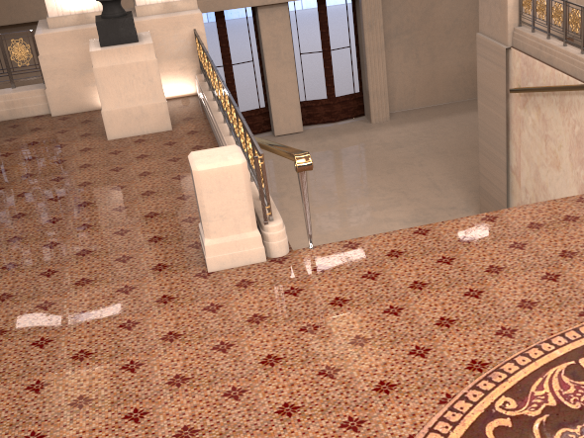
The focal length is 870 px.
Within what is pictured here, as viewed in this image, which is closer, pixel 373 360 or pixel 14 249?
pixel 373 360

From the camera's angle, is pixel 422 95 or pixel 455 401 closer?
pixel 455 401

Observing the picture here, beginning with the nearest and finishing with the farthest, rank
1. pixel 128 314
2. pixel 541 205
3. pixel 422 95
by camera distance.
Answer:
1. pixel 128 314
2. pixel 541 205
3. pixel 422 95

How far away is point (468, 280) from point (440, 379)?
1.21 metres

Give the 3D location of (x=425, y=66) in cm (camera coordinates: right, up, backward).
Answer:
(295, 335, -1935)

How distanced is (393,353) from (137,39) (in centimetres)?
564

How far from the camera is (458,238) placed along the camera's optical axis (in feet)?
21.5

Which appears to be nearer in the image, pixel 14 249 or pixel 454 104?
pixel 14 249

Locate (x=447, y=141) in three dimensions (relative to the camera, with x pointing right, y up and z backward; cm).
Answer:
(312, 154, -1741)

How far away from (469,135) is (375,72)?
250cm

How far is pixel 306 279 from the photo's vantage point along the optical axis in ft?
20.5

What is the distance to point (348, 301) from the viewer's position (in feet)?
19.3

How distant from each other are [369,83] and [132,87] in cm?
968

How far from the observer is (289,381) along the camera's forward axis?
510 cm

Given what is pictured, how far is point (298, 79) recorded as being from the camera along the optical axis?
1885 centimetres

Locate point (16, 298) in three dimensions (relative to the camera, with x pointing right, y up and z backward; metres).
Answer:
(-2.00, -0.59, -6.54)

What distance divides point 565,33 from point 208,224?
595 centimetres

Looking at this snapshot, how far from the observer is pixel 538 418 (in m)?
4.48

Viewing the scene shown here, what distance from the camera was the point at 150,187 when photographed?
8.33 metres

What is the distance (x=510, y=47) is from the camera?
11711 millimetres

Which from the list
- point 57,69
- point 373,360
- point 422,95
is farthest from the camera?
point 422,95

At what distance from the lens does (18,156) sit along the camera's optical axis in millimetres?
9627

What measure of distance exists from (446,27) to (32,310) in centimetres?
1462
